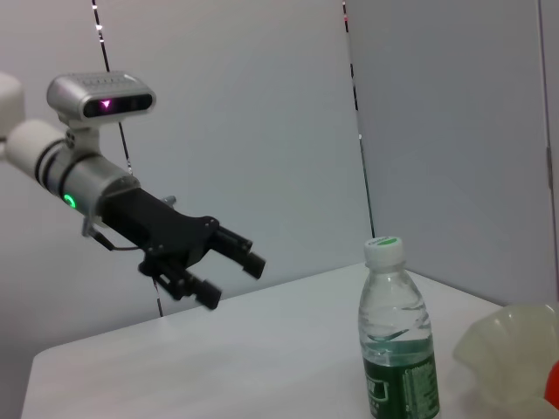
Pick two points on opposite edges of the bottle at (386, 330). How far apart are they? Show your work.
Real size ~ 5.9 cm
Edges: (359, 334), (430, 325)
Size in the image = sqrt((430 - 359)**2 + (334 - 325)**2) = 72 px
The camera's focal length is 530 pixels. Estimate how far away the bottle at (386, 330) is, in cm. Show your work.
Distance from the camera = focal length * real size / size in the image = 530 * 5.9 / 72 = 43.4 cm
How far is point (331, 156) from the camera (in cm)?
93.1
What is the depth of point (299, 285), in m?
0.918
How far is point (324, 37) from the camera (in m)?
0.891
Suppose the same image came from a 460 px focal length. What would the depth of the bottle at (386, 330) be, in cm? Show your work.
Distance from the camera = focal length * real size / size in the image = 460 * 5.9 / 72 = 37.7 cm
